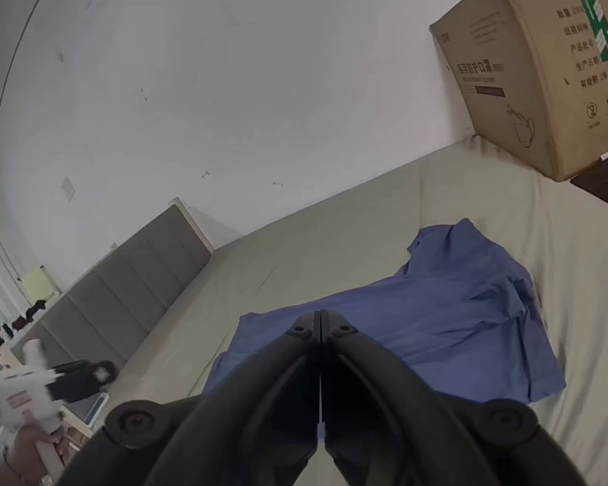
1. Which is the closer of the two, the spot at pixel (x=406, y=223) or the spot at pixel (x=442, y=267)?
spot at pixel (x=442, y=267)
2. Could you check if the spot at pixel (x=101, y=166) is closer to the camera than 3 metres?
yes
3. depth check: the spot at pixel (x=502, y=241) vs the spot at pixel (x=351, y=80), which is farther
spot at pixel (x=351, y=80)
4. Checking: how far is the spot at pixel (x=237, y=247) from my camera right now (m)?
1.328
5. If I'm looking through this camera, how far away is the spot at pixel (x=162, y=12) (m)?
0.848
